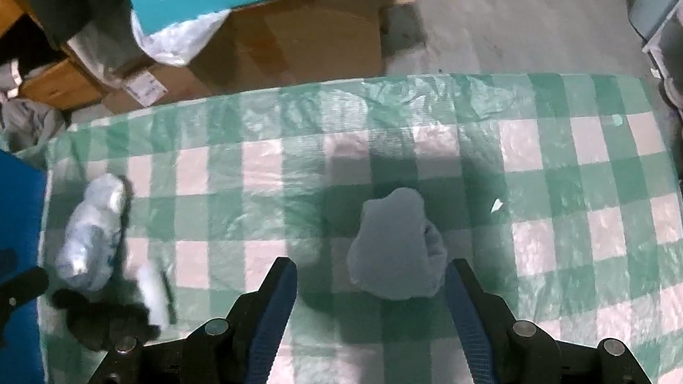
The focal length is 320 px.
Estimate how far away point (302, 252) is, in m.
0.20
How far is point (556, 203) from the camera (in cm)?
19.6
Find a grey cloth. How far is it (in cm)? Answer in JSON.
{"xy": [397, 258], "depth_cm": 15.9}
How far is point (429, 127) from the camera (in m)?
0.21
